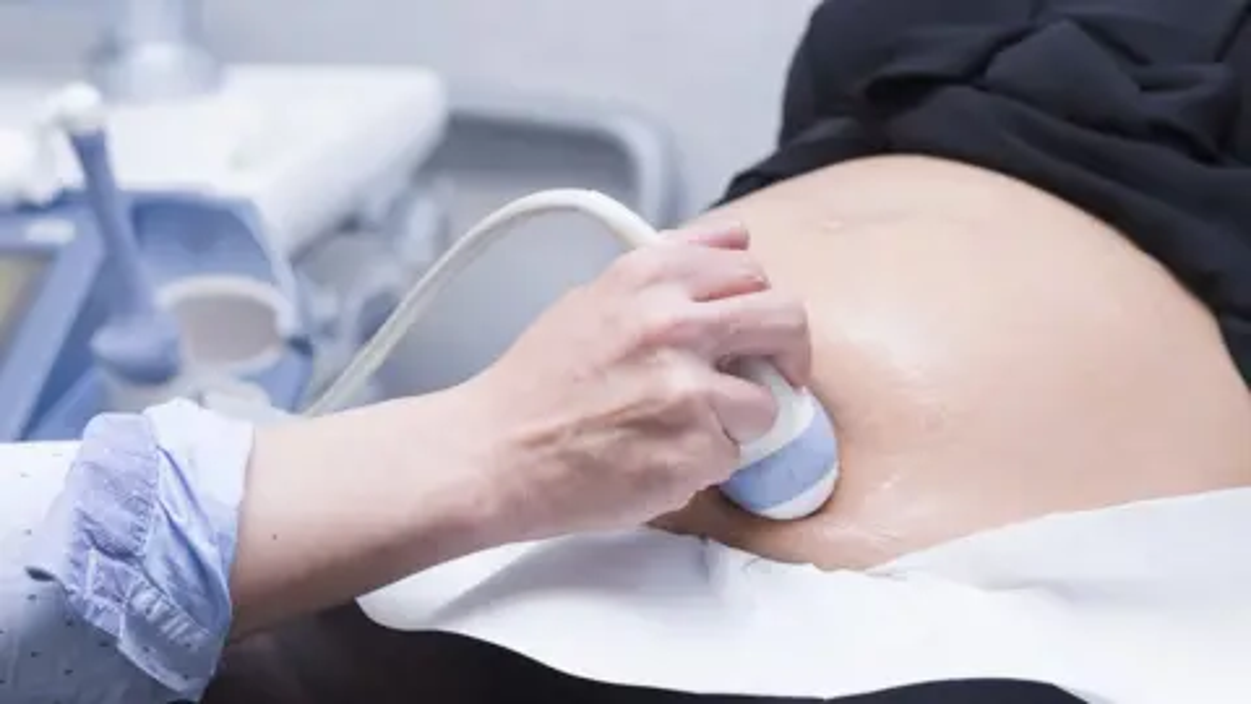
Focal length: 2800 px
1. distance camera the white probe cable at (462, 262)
1.22 m
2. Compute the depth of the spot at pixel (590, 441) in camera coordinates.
1.08 m
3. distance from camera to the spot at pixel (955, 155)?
1.33 m
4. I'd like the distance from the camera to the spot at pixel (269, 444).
1.10 m
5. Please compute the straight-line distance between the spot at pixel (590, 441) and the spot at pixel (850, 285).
0.21 m
